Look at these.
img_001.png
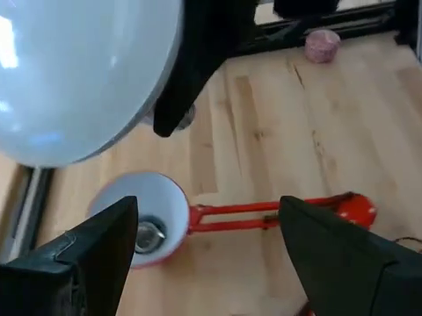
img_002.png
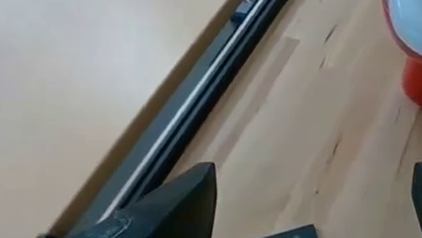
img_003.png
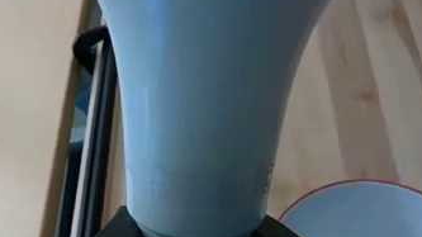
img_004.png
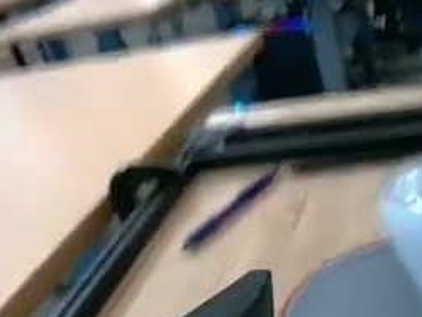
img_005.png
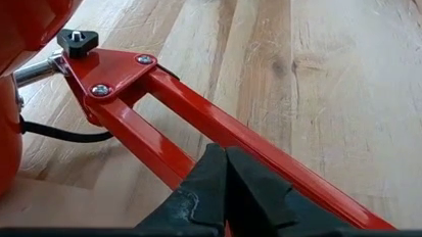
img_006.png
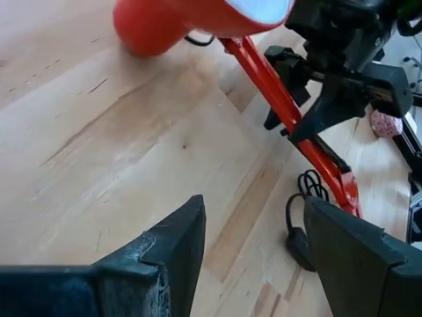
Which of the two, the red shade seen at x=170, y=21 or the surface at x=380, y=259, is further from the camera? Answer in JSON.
{"value": "red shade seen at x=170, y=21"}
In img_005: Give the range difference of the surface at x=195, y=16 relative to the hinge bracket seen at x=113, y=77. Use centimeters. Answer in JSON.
{"value_cm": 9.3}
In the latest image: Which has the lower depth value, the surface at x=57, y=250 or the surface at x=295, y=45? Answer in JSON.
{"value": "surface at x=57, y=250"}
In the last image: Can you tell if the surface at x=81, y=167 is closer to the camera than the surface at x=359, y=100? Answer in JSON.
{"value": true}
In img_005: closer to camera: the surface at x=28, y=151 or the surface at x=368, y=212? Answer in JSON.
{"value": "surface at x=368, y=212"}
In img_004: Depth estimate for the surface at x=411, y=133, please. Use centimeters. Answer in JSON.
{"value_cm": 53.3}
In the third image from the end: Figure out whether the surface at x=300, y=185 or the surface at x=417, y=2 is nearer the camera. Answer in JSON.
{"value": "surface at x=300, y=185"}
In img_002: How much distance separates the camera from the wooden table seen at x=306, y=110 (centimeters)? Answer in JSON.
{"value_cm": 43.8}
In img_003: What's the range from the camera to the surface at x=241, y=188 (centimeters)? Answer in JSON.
{"value_cm": 8.3}
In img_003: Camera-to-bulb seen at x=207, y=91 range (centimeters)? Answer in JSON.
{"value_cm": 7.3}
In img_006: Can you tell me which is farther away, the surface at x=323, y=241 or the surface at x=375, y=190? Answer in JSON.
{"value": "surface at x=375, y=190"}
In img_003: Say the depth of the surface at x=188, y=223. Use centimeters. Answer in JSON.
{"value_cm": 8.2}
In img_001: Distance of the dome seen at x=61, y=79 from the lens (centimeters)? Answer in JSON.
{"value_cm": 9.8}
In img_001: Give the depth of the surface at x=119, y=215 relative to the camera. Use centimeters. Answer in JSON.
{"value_cm": 8.3}
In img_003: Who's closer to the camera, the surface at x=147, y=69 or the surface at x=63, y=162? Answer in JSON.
{"value": "surface at x=147, y=69"}
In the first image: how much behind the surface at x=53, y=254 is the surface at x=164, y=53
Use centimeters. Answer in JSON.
{"value_cm": 3.3}
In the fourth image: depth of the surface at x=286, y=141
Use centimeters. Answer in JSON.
{"value_cm": 60.8}
